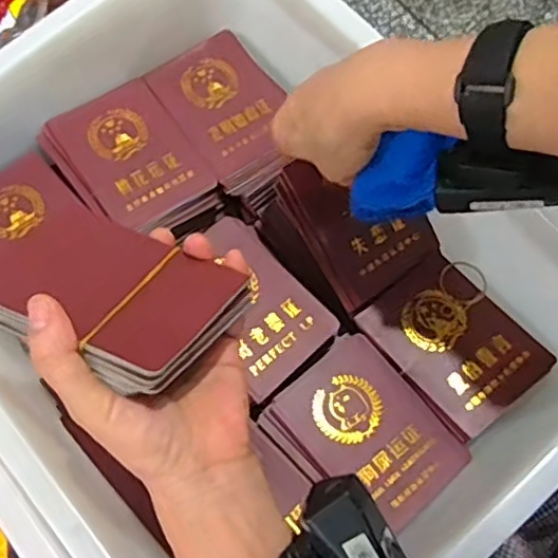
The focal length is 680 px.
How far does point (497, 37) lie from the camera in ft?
1.052

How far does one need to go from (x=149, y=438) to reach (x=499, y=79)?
0.228 m

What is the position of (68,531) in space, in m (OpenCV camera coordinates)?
(-0.120, 0.144, 0.382)

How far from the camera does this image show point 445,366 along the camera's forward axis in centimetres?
48.6

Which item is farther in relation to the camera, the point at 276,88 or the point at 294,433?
the point at 276,88

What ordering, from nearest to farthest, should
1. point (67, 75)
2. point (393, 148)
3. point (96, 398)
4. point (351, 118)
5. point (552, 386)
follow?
1. point (96, 398)
2. point (351, 118)
3. point (393, 148)
4. point (552, 386)
5. point (67, 75)

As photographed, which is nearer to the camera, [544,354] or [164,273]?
[164,273]

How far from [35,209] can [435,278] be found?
1.005 feet

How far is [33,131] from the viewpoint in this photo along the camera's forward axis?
0.535m

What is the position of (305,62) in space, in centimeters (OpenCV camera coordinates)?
(2.1, -16.9, 53.6)

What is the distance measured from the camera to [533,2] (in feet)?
4.107

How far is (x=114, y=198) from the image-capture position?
20.15 inches

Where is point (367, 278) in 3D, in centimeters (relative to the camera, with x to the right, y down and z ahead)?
(6.6, 0.0, 50.5)

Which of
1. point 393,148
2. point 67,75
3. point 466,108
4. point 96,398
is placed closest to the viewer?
point 96,398

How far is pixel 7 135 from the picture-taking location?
0.523 metres

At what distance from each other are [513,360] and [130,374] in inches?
11.63

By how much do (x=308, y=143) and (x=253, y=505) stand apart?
8.33 inches

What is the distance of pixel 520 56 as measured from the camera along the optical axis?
317 mm

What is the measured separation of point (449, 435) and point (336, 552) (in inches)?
7.45

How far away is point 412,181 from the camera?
1.381 feet

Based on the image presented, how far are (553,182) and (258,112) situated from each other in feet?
0.868

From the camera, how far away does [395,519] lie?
0.453m

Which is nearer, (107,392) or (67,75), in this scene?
(107,392)
